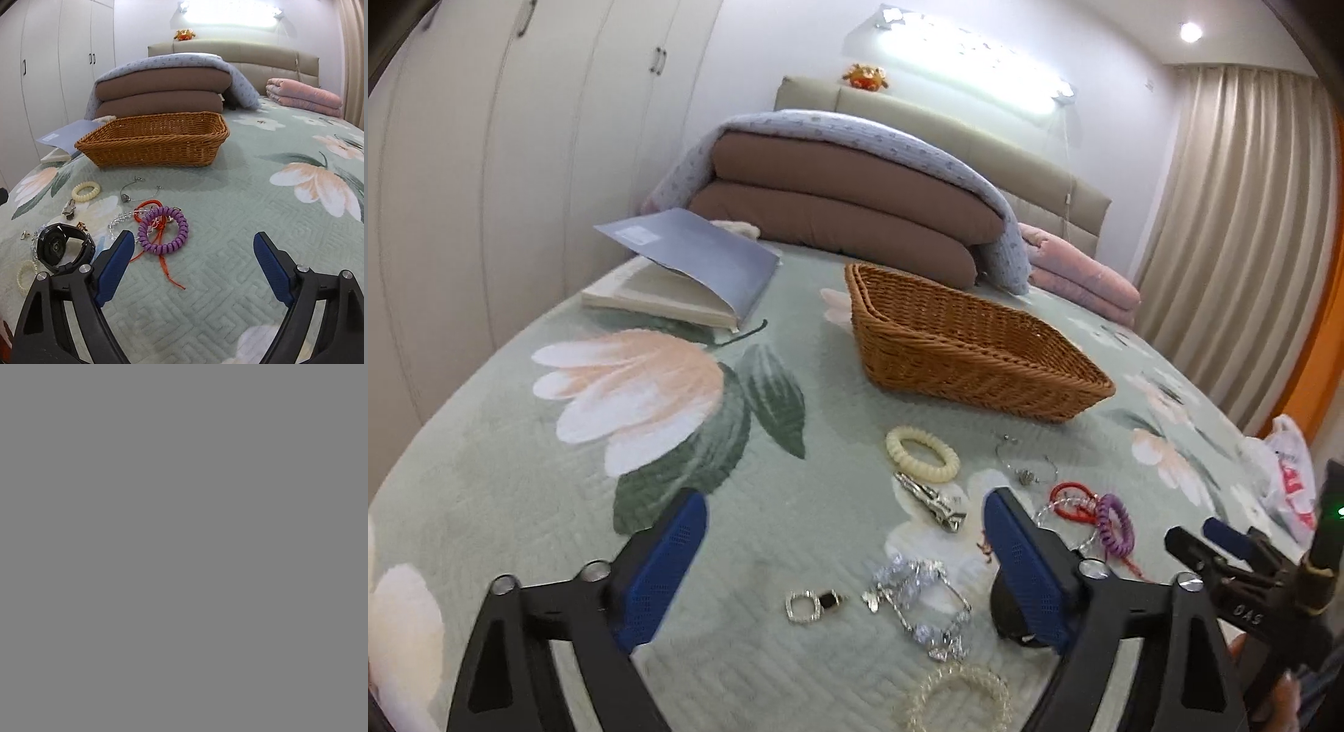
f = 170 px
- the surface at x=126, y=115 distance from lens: 72.6 cm
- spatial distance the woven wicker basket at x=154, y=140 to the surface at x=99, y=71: 189.4 cm
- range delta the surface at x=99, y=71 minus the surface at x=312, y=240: 131.0 cm
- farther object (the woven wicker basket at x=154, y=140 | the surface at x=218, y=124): the surface at x=218, y=124
